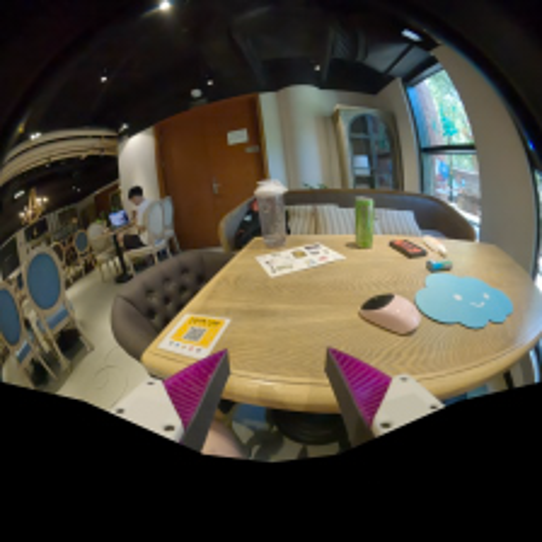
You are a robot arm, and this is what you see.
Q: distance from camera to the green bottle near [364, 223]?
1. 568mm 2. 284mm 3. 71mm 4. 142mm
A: 1
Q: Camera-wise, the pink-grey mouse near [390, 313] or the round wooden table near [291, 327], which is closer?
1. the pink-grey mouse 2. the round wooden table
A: 1
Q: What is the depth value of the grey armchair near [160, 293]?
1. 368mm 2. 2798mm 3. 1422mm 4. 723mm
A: 4
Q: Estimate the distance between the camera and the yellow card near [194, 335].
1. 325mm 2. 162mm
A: 1
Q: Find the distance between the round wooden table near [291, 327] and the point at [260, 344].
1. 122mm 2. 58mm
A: 2
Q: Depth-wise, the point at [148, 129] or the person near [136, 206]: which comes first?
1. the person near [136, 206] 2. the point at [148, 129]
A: 1
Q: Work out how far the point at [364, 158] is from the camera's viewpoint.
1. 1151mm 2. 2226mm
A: 2
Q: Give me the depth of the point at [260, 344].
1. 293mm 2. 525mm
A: 1
